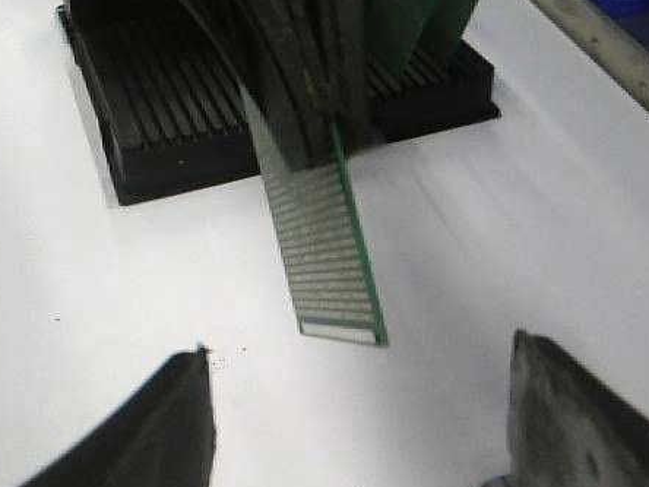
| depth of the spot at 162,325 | 15.0 in |
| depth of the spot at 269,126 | 6.8 in |
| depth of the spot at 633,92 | 21.1 in |
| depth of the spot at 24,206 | 16.6 in |
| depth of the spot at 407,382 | 14.6 in |
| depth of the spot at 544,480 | 4.0 in |
